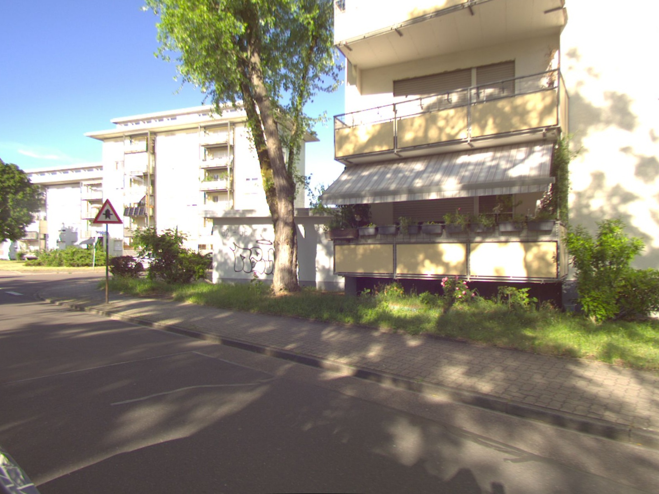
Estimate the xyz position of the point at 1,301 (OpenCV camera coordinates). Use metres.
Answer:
(-10.74, 1.72, 13.16)

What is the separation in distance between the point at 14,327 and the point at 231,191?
4415 cm

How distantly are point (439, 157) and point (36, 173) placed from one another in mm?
77191

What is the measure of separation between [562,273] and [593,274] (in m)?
0.80

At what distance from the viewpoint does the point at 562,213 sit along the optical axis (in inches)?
300

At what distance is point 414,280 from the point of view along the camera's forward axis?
1072cm

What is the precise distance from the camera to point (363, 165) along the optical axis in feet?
33.4

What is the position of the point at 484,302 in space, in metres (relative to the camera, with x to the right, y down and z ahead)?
(2.93, 1.03, 7.85)

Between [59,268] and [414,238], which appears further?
[59,268]

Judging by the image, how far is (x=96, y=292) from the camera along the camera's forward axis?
15.1 meters

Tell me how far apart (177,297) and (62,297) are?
4204 mm

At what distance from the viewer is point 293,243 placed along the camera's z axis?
39.4 ft

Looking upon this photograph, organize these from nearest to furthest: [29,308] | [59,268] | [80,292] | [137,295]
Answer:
1. [29,308]
2. [137,295]
3. [80,292]
4. [59,268]

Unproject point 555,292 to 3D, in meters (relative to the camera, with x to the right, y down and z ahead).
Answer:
(5.10, 1.01, 9.45)

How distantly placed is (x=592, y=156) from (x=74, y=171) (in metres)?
72.7

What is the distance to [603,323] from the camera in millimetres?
6687

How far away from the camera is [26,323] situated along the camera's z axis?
8.71 meters

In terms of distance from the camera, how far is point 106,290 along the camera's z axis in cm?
1532

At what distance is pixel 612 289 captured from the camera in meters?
6.72

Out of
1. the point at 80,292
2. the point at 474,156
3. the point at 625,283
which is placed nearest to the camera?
the point at 625,283

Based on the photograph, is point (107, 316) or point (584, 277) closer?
point (584, 277)

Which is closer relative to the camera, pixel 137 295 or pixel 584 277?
pixel 584 277

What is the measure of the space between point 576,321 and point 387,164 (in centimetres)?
498
